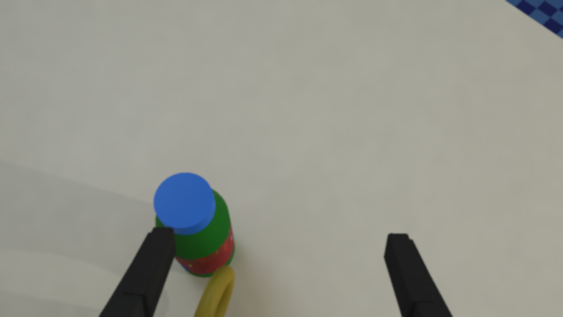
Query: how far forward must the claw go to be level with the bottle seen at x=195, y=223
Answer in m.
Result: Approximately 0.055 meters.
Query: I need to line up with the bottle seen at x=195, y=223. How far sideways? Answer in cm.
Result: 4.3 centimeters left.
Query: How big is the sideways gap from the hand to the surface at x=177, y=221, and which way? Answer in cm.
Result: Should be 5.2 centimeters left.
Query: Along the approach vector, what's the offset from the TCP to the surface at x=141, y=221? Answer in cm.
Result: The surface at x=141, y=221: 14.1 centimeters.
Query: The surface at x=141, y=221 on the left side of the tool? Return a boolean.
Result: True
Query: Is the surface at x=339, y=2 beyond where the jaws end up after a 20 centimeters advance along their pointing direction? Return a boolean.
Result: True
